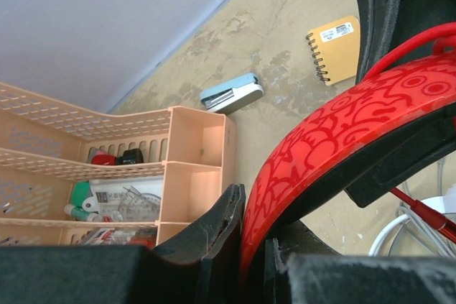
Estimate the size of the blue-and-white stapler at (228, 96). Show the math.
Physical size ≈ 9.9 cm
Endpoints: (205, 106), (259, 85)
Apparent size = √((259 - 205)² + (106 - 85)²) = 58 px
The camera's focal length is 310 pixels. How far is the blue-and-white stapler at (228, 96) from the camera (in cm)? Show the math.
Distance from the camera = focal length · physical size / apparent size = 310 · 9.9 / 58 = 52.9 cm
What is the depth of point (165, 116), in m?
0.469
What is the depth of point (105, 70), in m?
0.569
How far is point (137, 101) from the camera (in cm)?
59.6
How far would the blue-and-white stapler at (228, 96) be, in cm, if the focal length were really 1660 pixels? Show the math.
Distance from the camera = focal length · physical size / apparent size = 1660 · 9.9 / 58 = 283.3 cm
